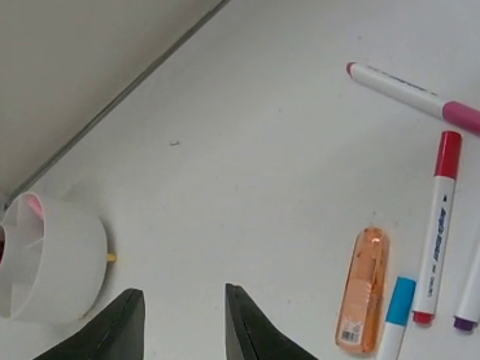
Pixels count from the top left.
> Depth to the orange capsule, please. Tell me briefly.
I'd say 34.0 centimetres.
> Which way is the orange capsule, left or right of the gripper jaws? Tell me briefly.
Right, as far as I can tell.
